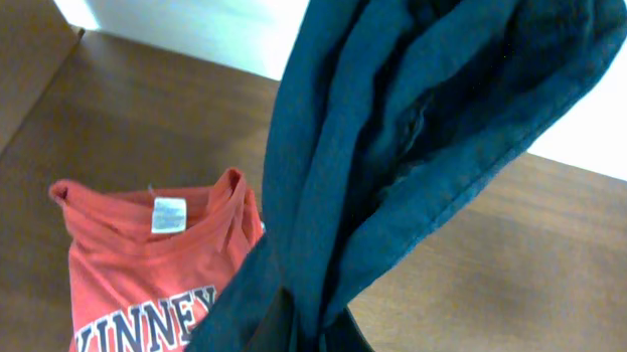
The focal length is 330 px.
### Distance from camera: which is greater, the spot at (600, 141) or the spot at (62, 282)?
The spot at (600, 141)

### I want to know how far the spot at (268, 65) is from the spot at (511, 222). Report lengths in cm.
50.0 centimetres

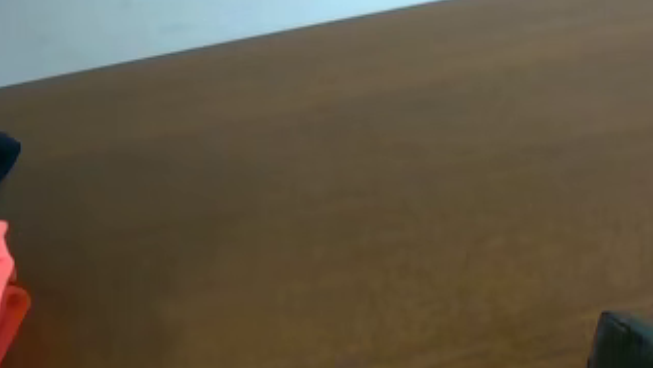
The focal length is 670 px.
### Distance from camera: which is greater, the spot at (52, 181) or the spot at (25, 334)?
The spot at (52, 181)

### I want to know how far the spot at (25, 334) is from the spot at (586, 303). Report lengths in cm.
27.5 centimetres

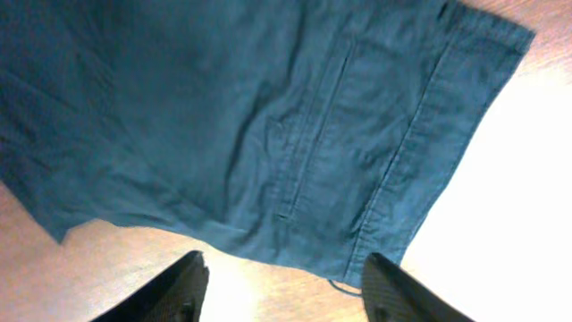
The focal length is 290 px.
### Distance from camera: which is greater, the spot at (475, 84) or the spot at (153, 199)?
The spot at (153, 199)

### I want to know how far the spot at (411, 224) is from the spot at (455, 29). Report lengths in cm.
14.8 centimetres

